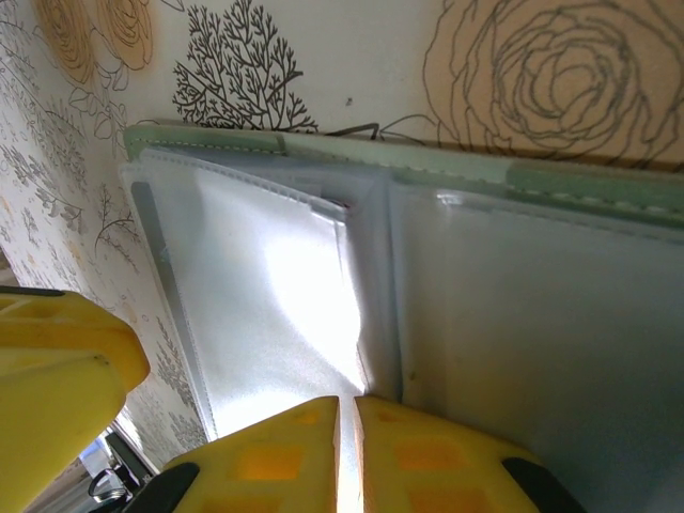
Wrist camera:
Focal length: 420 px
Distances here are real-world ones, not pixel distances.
Query: How distant is the point at x=90, y=395 from the point at x=364, y=48?
Result: About 8.8 cm
Query: Which has the lower depth value, the point at x=217, y=119 or the point at x=364, y=48?
Result: The point at x=364, y=48
Query: What's the range from the camera to the point at x=90, y=395?
Result: About 8.8 cm
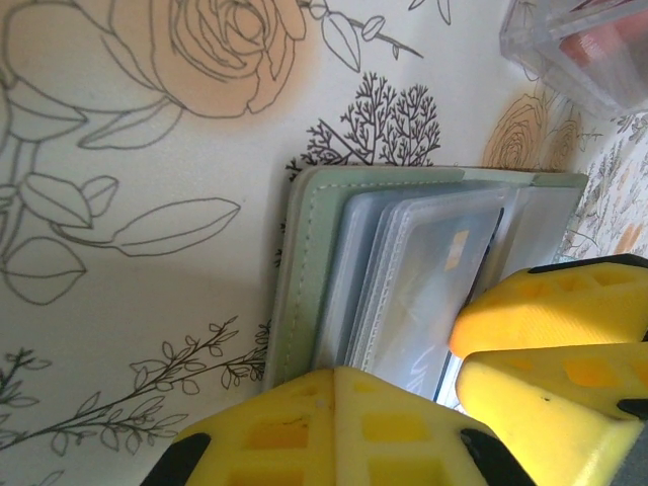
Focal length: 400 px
Query: How distant is the point at x=295, y=314 from the point at x=296, y=264?
Result: About 1.2 cm
Query: What's the range from the camera to the point at x=272, y=313?
Result: About 8.4 cm
